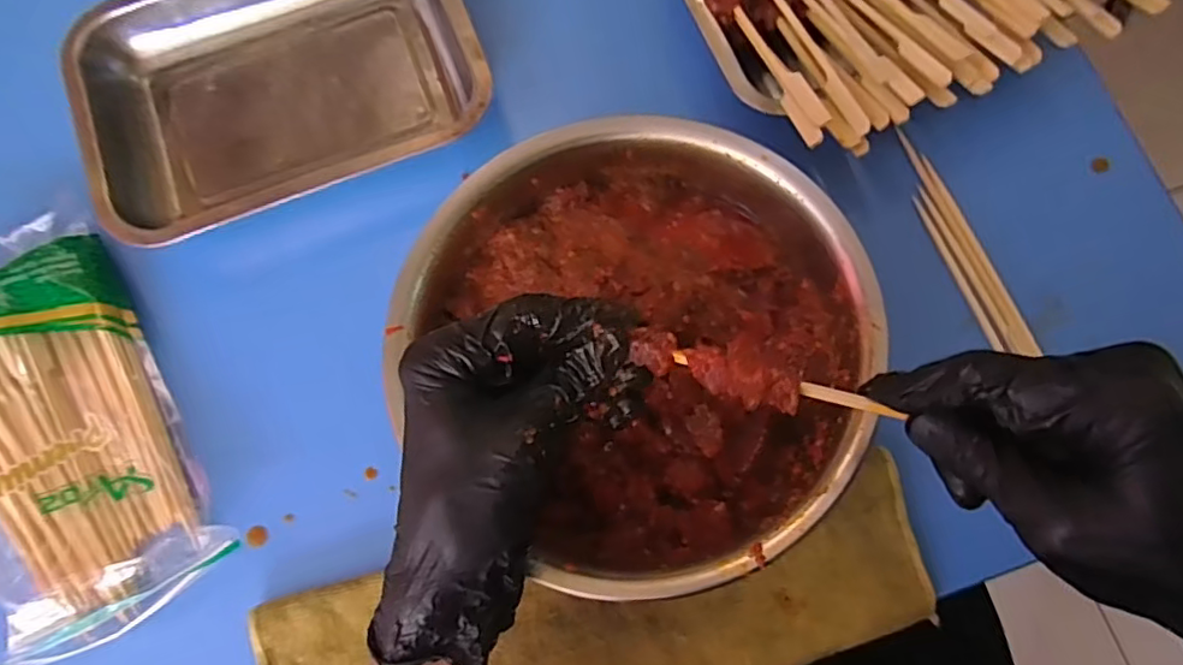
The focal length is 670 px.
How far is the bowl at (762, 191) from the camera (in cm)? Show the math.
Endpoints: (382, 359), (888, 359)
Actual size: about 27.5 cm
Size in pixels = 888 - 382 = 506 px
Depth = focal length * actual size / size in pixels = 670 * 27.5 / 506 = 36.4 cm
